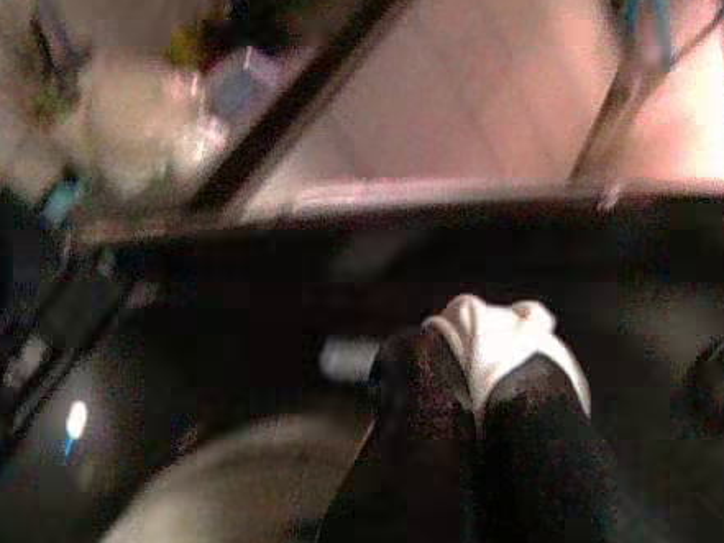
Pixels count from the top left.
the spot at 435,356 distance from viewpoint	8.6 centimeters
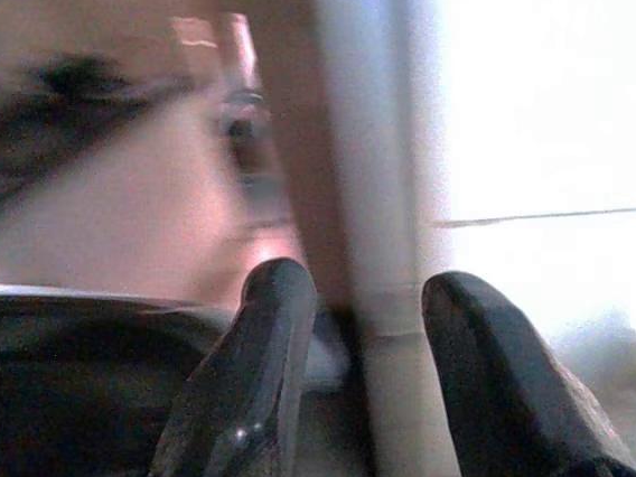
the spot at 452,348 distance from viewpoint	8.5 centimeters
